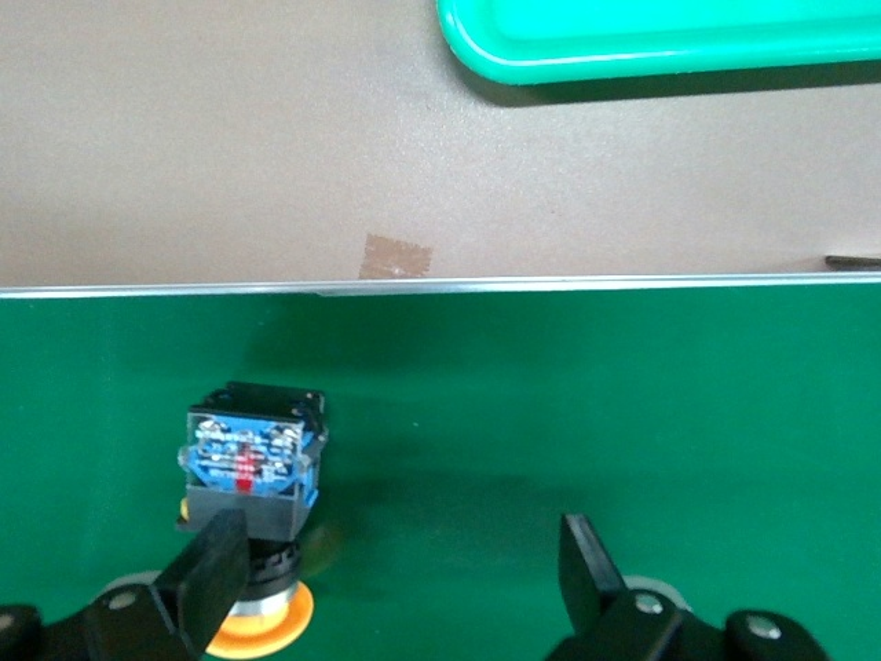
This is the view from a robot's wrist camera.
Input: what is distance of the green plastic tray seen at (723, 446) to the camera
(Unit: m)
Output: 0.173 m
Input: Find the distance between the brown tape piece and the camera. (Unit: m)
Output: 0.235 m
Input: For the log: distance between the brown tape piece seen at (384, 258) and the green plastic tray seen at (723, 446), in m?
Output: 0.150 m
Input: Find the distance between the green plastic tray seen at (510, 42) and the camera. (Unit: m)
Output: 0.207 m
